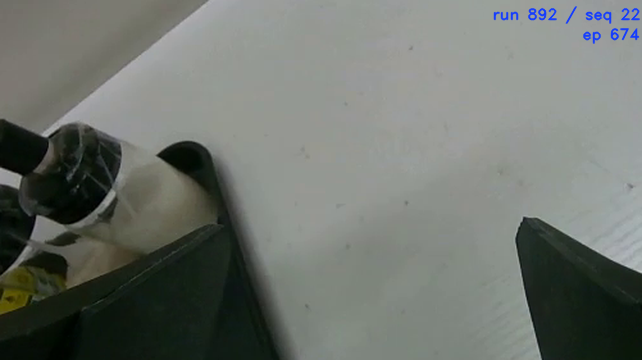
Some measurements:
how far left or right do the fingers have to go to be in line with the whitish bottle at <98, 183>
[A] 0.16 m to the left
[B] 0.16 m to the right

A

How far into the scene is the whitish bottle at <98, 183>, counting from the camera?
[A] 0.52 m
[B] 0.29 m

B

